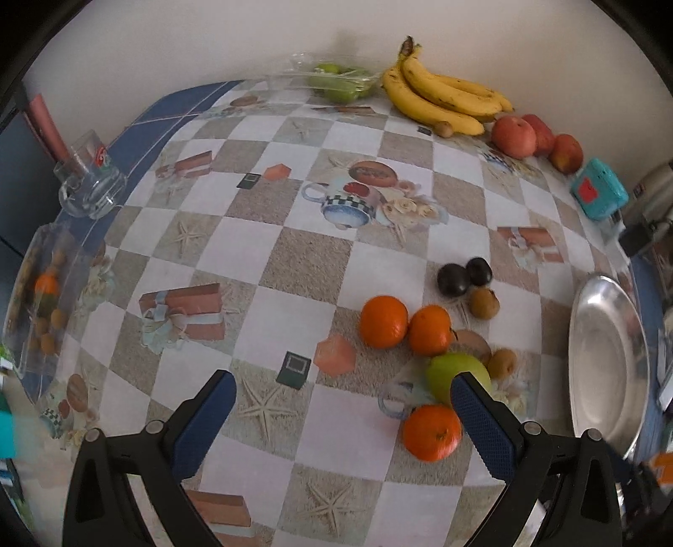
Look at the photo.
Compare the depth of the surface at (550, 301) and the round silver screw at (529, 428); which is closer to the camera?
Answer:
the round silver screw at (529, 428)
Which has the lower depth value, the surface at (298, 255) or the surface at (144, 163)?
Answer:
the surface at (298, 255)
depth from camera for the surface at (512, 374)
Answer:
7.1 in
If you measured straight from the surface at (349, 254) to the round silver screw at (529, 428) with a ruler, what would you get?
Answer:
7.3 in
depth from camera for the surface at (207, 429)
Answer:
3.0 in
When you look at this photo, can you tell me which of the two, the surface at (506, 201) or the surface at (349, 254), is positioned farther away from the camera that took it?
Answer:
the surface at (506, 201)
